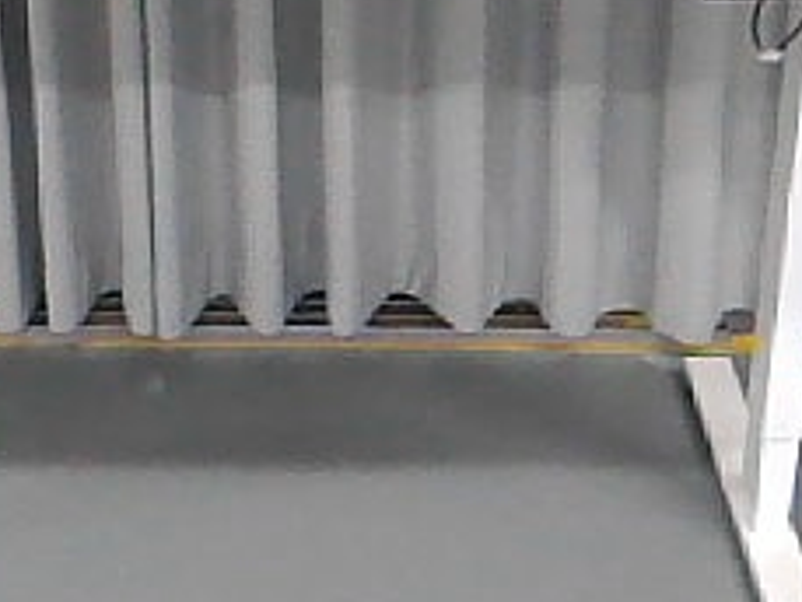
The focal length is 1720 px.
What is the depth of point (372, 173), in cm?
230.1
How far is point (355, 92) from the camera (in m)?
2.228
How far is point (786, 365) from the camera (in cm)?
189.9
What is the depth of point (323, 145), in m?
2.317
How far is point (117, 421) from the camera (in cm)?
222.4
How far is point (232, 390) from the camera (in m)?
2.299
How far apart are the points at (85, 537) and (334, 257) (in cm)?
51.8
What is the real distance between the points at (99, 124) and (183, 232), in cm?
18.4
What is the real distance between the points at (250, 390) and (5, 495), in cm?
35.8
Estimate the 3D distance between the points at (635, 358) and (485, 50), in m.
0.489
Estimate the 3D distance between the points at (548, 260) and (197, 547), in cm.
63.0
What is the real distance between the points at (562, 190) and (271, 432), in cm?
49.9
